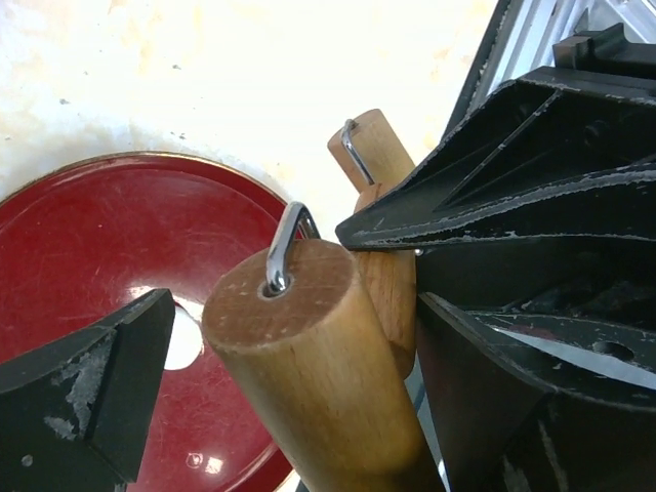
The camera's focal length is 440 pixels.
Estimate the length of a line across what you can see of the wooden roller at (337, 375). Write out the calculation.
True size ≈ 3.3 cm
Endpoints: (255, 407), (390, 355)
Size in pixels = √((390 - 255)² + (407 - 355)²) = 145 px
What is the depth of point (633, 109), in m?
0.106
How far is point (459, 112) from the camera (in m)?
0.440
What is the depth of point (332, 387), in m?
0.093
